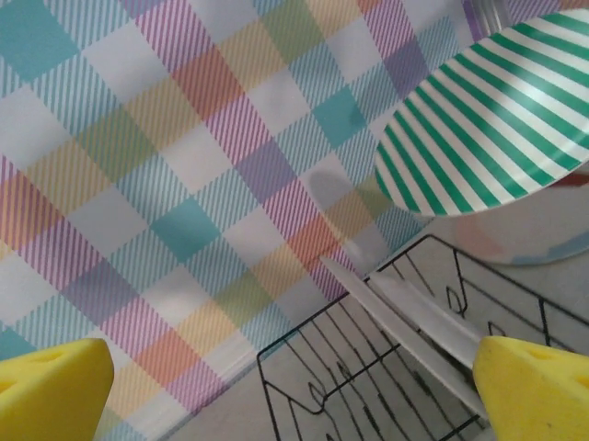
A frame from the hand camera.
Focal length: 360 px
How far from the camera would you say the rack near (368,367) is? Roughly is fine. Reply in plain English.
The distance from the camera to the rack near (368,367) is 562 mm.
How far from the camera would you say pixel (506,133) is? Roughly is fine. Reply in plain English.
The distance from the camera to pixel (506,133) is 325 mm.
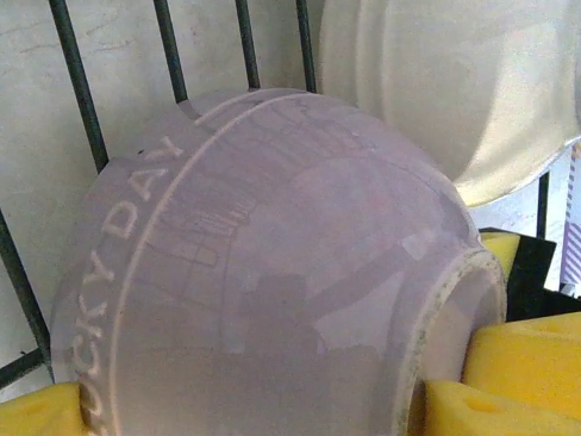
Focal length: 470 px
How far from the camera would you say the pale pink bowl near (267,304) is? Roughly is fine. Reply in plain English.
The distance from the camera to the pale pink bowl near (267,304) is 80 mm.
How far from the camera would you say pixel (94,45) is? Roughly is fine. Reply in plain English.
The distance from the camera to pixel (94,45) is 121 mm.
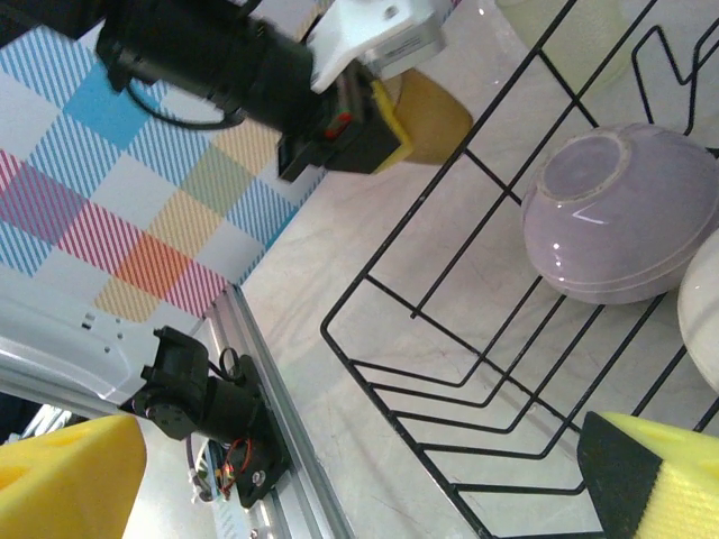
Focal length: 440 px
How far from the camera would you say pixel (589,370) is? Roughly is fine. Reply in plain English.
The distance from the camera to pixel (589,370) is 278 mm.
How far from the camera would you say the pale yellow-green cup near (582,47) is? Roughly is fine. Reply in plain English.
The distance from the camera to the pale yellow-green cup near (582,47) is 363 mm.
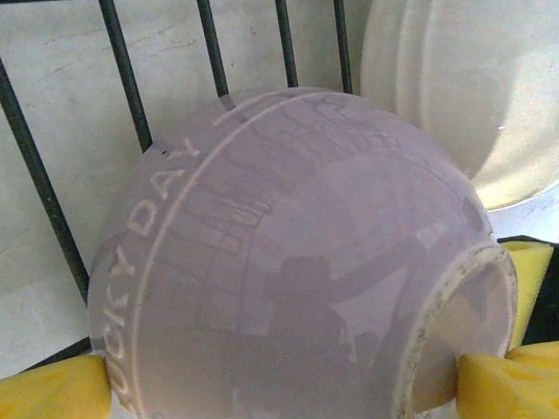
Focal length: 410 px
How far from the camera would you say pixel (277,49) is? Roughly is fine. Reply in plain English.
The distance from the camera to pixel (277,49) is 153 mm.
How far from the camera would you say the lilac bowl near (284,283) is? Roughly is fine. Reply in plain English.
The distance from the camera to the lilac bowl near (284,283) is 73 mm.
